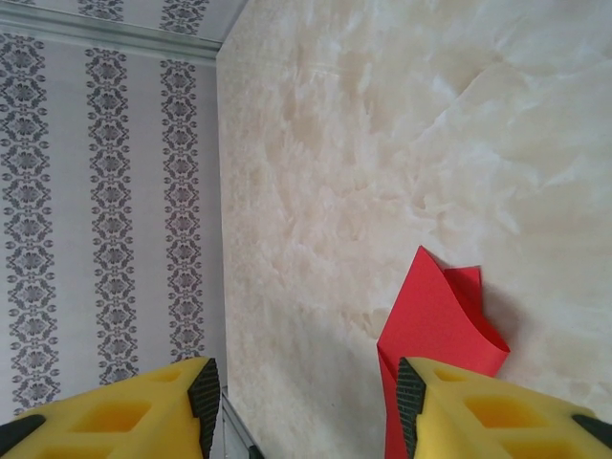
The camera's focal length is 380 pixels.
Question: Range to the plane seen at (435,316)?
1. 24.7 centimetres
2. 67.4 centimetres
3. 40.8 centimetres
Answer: 1.

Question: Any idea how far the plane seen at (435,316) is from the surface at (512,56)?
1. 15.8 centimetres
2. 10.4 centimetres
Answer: 1.

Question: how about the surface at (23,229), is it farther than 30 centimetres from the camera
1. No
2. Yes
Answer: 2.

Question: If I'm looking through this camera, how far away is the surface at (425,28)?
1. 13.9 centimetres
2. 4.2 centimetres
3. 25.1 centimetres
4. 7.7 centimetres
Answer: 3.

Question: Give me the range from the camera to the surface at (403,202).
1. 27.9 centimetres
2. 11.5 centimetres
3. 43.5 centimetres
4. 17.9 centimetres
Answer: 1.

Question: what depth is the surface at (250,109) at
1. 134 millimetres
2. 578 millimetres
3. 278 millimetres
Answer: 2.

